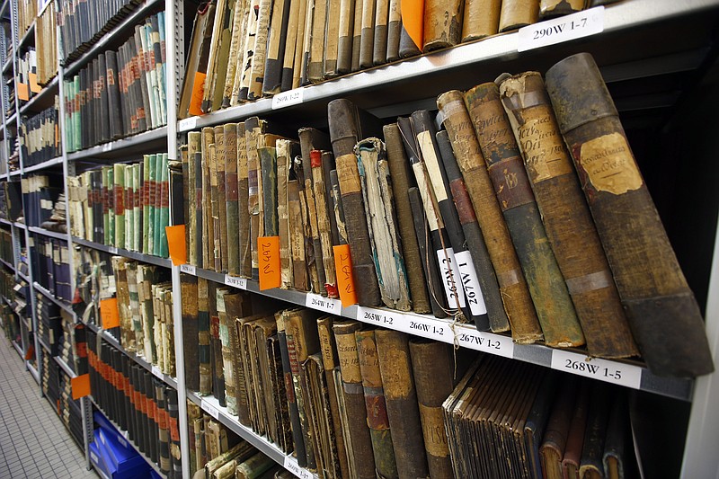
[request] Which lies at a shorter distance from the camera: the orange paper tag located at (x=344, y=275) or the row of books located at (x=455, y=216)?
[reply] I'd say the row of books.
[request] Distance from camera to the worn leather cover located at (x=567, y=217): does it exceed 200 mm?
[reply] yes
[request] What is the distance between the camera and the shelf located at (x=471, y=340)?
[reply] Close to 54 cm.
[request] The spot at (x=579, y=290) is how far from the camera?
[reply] 44 cm.
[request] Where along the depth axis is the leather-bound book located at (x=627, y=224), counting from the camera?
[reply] I'd estimate 41 cm.
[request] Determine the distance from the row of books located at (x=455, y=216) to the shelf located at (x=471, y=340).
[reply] Close to 17 cm.
